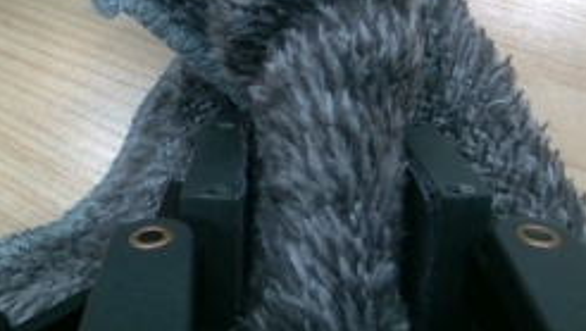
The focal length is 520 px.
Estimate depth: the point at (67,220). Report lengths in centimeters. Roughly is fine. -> roughly 9 cm
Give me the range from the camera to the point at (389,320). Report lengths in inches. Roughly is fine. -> roughly 3 in
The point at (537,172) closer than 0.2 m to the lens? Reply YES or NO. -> YES
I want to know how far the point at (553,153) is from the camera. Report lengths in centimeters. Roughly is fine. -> roughly 11 cm
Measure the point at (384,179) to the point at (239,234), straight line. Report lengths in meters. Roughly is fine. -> roughly 0.02 m
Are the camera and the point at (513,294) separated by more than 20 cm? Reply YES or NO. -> NO
